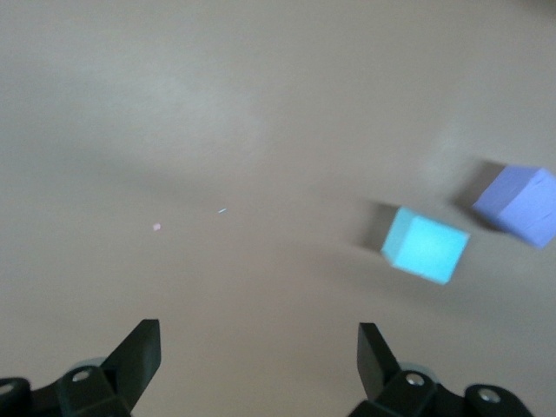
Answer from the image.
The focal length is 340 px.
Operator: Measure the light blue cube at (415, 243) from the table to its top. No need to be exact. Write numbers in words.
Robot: Six centimetres.
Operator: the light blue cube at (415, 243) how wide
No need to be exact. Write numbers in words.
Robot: Eight centimetres.
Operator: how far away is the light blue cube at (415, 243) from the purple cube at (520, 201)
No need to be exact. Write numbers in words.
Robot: Eleven centimetres.
